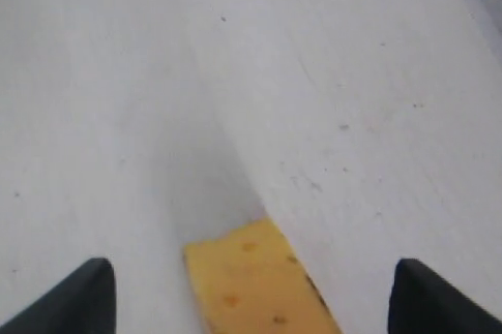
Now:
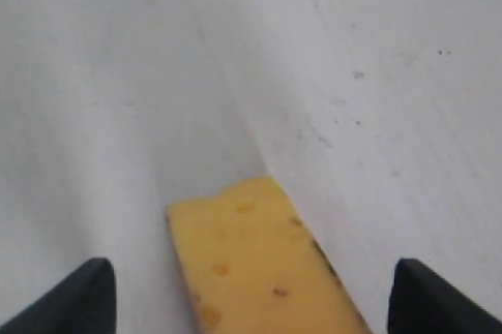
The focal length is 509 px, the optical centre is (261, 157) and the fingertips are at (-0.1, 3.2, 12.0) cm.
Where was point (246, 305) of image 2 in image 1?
[249, 328]
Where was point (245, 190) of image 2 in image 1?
[249, 232]
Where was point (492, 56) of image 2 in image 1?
[461, 107]
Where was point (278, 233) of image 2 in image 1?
[277, 269]
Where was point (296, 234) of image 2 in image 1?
[292, 269]
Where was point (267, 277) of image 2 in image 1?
[268, 307]
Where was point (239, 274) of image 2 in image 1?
[245, 305]
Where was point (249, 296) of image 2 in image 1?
[251, 320]
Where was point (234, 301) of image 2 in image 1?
[240, 325]
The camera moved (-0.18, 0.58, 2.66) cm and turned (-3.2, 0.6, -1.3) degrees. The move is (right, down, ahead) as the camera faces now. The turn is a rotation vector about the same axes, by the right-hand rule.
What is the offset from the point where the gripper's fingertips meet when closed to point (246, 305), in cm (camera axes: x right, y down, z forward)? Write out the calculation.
Same point in image 1: (249, 328)
Lens distortion: small
Without the rotation = (249, 328) rotated by (3.2, -0.6, 1.3) degrees = (240, 297)
Parallax in y = 297 - 305 = -8 px, too small to triangulate
Depth ~ 10.5 cm
Right of the camera = (x - centre x) * depth / focal length = (246 - 261) * 10.5 / 509 = -0.3 cm
Down from the camera = (y - centre y) * depth / focal length = (305 - 157) * 10.5 / 509 = 3.1 cm
From the fingertips = (right, down, depth) - fingertips = (-0.3, 3.1, 10.5) - (-0.1, 3.2, 12.0) = (-0.2, -0.1, -1.5) cm
Between the fingers? yes
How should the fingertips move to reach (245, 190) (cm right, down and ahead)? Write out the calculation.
Same point in image 1: (249, 232)
Lens distortion: small
Without the rotation = (249, 232) rotated by (3.2, -0.6, 1.3) degrees = (242, 203)
Parallax in y = 203 - 190 = 13 px
Pixels from centre = 203 - 157 = 46 px
Depth = (focal length * move down - pixels from centre * move ahead) / parallax = (509 * 0.58 - 46 * 2.66) / 13 = (295.22 - 122.36) / 13 = 172.86 / 13 = 13.3 cm
Right of the camera = (x - centre x) * depth / focal length = (245 - 261) * 13.3 / 509 = -0.4 cm
Down from the camera = (y - centre y) * depth / focal length = (190 - 157) * 13.3 / 509 = 0.9 cm
From the fingertips = (right, down, depth) - fingertips = (-0.4, 0.9, 13.3) - (-0.1, 3.2, 12.0) = (-0.3, -2.3, 1.3) cm
Between the fingers? no
